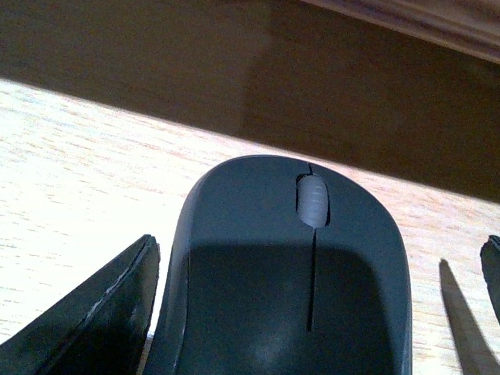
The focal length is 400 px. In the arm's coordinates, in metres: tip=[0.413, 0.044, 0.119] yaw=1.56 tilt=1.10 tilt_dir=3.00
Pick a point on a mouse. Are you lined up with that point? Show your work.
Mouse: at (283, 299)
Going straight down, the gripper lands at: (314, 253)
Offset right in the picture: about -0.011 m
Offset up in the picture: about -0.014 m
Picture right, in the arm's axes = (cos(yaw), sin(yaw)) = (cos(1.56), sin(1.56)) = (0.011, 1.000)
Picture up, in the arm's axes = (-sin(yaw), cos(yaw)) = (-1.000, 0.011)
Move = offset right * picture right + offset up * picture up = -0.011 * (0.011, 1.000) + (-0.014) * (-1.000, 0.011) = (0.014, -0.011) m
Target = tip + move = (0.413, 0.044) + (0.014, -0.011) = (0.427, 0.033) m
Distance to move = sqrt(0.014^2 + (-0.011)^2) = 0.018 m
Lined up (within 0.02 m)? 0.018 < 0.02, so yes
